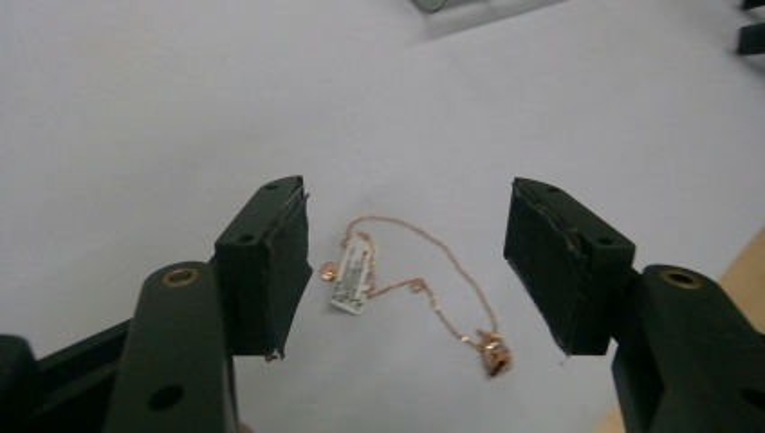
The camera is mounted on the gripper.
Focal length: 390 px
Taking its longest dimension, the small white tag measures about 0.03 m.
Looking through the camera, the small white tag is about 0.15 m away.
